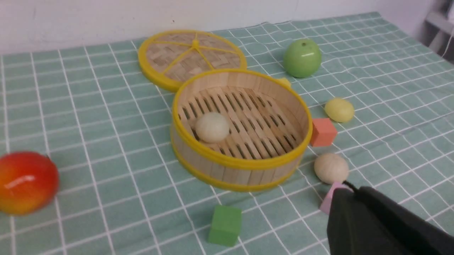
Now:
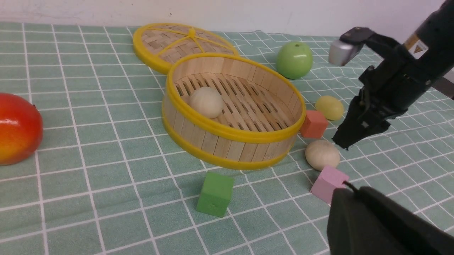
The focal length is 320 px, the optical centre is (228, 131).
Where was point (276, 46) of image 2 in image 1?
[284, 39]
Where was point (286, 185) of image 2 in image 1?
[295, 204]
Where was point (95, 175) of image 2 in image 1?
[111, 214]
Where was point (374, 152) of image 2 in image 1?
[386, 155]
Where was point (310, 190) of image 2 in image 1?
[319, 206]
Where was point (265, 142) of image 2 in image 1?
[271, 167]
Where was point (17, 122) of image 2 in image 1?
[34, 179]
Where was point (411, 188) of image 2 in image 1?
[423, 193]
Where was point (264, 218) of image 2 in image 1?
[273, 243]
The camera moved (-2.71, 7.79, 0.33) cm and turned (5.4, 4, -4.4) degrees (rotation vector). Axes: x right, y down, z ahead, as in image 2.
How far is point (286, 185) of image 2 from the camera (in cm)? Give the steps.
Match in image 1: (295, 204)
Lens distortion: small
Without the rotation = (295, 204) rotated by (-5.4, -4, 4.4) degrees = (266, 240)
Parallax in y = 240 - 185 = 55 px
Pixels from centre = 240 - 131 = 109 px
Depth = (focal length · move down - pixels from centre · move ahead) / parallax = (320 · 7.79 - 109 · 0.33) / 55 = (2492.8 - 35.97) / 55 = 2456.83 / 55 = 44.7 cm
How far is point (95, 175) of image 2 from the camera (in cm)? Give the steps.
Match in image 1: (111, 214)
Lens distortion: small
Without the rotation = (111, 214) rotated by (-5.4, -4, 4.4) degrees = (73, 239)
Parallax in y = 239 - 175 = 64 px
Pixels from centre = 239 - 131 = 108 px
Depth = (focal length · move down - pixels from centre · move ahead) / parallax = (320 · 7.79 - 108 · 0.33) / 64 = (2492.8 - 35.64) / 64 = 2457.16 / 64 = 38.4 cm
